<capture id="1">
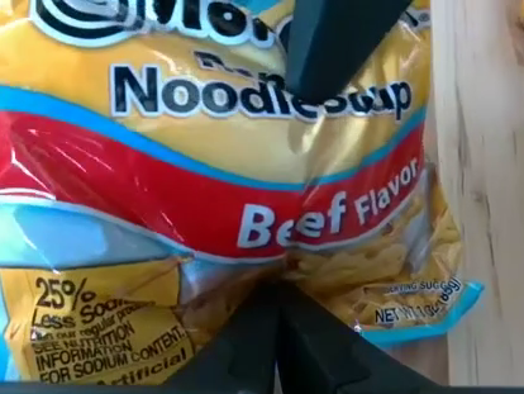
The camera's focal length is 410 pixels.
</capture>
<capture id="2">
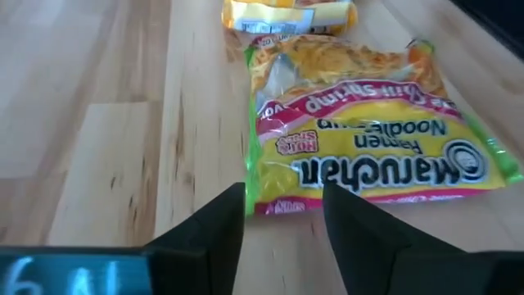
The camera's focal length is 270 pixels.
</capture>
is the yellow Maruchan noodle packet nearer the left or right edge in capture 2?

right

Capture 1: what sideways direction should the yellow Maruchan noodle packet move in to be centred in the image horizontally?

right

